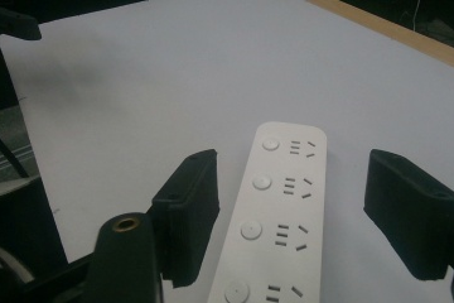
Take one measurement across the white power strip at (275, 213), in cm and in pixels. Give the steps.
True span ≈ 6.6 cm
Edges: (234, 212), (323, 216)
Apparent span = sqrt((323 - 234)^2 + (216 - 212)^2) = 89 px
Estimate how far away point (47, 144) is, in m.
0.291
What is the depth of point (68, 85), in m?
0.361
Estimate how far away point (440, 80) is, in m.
0.379
